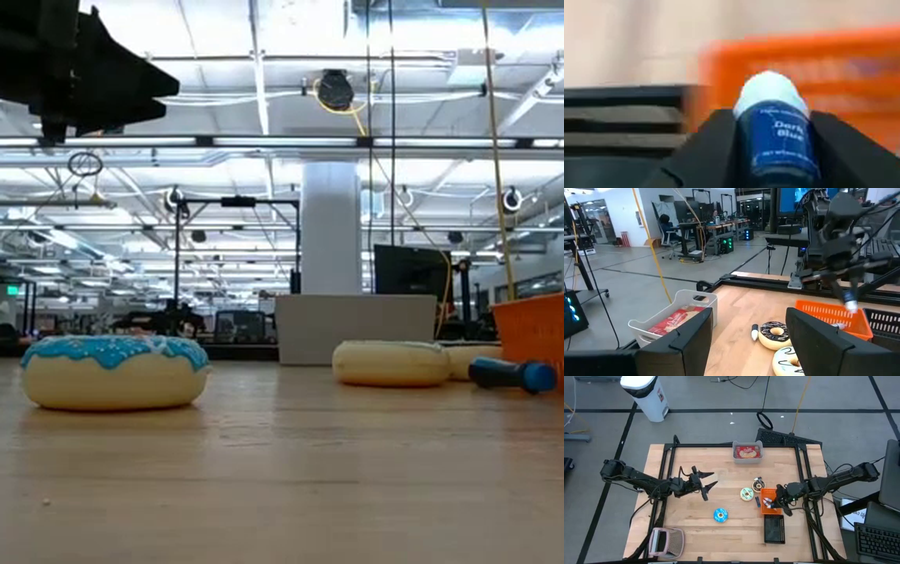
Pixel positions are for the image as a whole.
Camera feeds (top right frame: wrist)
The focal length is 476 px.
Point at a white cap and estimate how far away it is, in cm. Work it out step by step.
Location: (771, 92)
Edges: (739, 94), (798, 93)
Apparent size = sqrt((798 - 739)^2 + (94 - 93)^2) = 59 px
Real size: about 1.4 cm
Depth = focal length * real size / apparent size = 476 * 1.4 / 59 = 11.3 cm
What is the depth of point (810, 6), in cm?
23.2
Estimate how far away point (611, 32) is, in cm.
27.1
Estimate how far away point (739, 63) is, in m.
0.169
